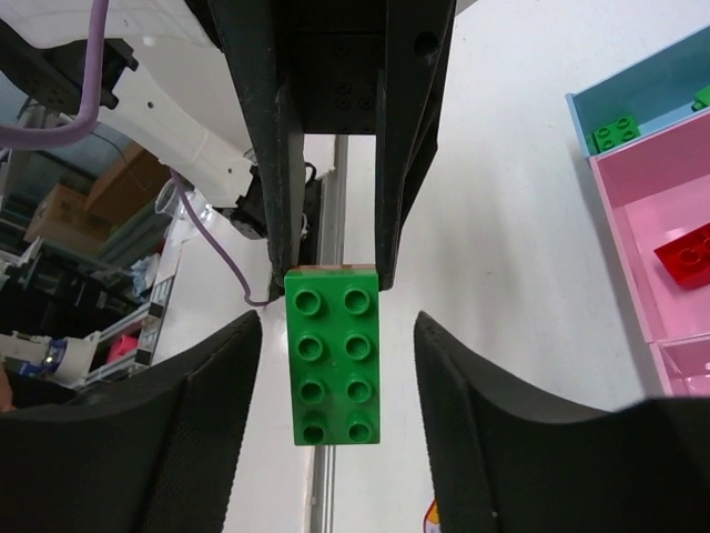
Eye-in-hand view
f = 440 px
**Question:** From where the camera is, is the spot at (242, 389) the more distant one compared to the spot at (112, 399)?
**Answer:** Yep

**Question:** From where the camera is, is the spot at (34, 278) the more distant one compared to the spot at (640, 414)?
**Answer:** Yep

**Question:** From where the camera is, is the spot at (517, 97) the more distant one compared to the spot at (47, 163)?
**Answer:** Nope

